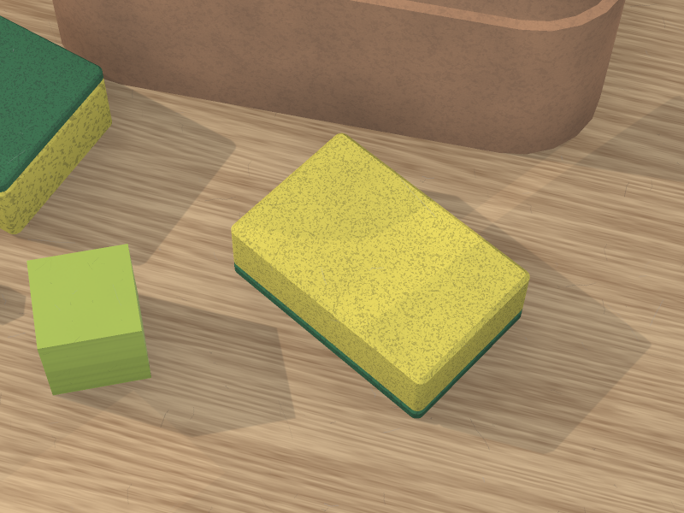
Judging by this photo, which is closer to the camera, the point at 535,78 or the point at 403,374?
the point at 403,374

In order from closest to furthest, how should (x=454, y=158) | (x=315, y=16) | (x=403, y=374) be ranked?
(x=403, y=374), (x=315, y=16), (x=454, y=158)

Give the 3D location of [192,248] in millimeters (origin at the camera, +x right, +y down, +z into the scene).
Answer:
(-64, -4, 663)

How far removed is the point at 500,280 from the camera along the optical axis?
0.617 metres

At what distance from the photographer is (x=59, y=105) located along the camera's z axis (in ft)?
2.141

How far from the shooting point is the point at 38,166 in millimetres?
650

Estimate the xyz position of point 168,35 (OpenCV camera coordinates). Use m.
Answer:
(-0.076, -0.096, 0.670)

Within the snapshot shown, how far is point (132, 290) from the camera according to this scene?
60.6cm

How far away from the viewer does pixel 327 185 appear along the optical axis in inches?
25.20

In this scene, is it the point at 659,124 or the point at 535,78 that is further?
the point at 659,124

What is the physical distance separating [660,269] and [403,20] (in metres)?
0.155

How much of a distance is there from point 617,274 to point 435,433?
0.362ft

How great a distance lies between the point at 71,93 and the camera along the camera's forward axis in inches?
25.82

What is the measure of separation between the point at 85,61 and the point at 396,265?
165 millimetres

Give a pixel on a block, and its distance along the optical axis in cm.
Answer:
(88, 319), 59.9 cm

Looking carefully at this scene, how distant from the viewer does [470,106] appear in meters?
0.667

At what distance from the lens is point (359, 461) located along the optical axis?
613 mm

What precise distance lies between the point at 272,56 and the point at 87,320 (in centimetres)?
14.8
